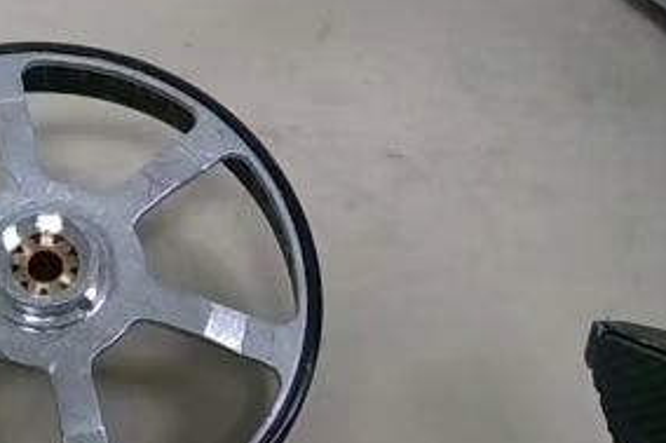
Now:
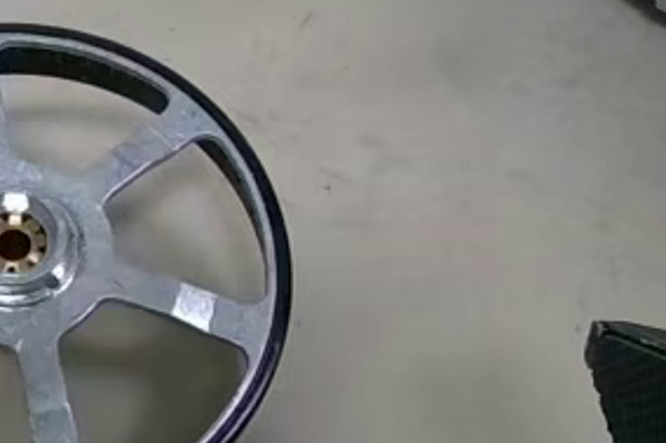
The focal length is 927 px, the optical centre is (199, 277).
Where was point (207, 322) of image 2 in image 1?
[239, 342]
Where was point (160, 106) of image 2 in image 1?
[187, 125]
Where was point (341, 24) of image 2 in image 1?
[359, 38]
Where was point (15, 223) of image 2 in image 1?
[46, 245]
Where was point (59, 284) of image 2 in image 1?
[92, 306]
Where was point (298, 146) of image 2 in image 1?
[320, 161]
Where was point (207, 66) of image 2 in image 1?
[226, 81]
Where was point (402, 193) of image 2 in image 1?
[425, 209]
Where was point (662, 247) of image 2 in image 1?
out of view
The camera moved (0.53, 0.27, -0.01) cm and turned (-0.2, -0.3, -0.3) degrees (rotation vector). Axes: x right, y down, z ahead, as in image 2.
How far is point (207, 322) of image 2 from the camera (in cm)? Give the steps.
In image 1: (239, 342)
Lens distortion: small
Without the rotation = (239, 342) rotated by (0.2, 0.3, 0.3) degrees = (244, 339)
Shift in x = 244 - 207 = 37 px
Pixels from centre = 244 - 199 = 45 px
Depth = (focal length × move right - pixels from centre × move ahead) / shift = (927 × 0.53 - 45 × (-0.01)) / 37 = (491.31 - (-0.45)) / 37 = 491.76 / 37 = 13.3 cm
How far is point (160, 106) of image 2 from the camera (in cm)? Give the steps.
In image 1: (187, 125)
Lens distortion: small
Without the rotation = (187, 125) rotated by (0.2, 0.3, 0.3) degrees = (193, 122)
Shift in x = 193 - 160 = 33 px
Pixels from centre = 193 - 199 = -6 px
Depth = (focal length × move right - pixels from centre × move ahead) / shift = (927 × 0.53 - (-6) × (-0.01)) / 33 = (491.31 - 0.06) / 33 = 491.25 / 33 = 14.9 cm
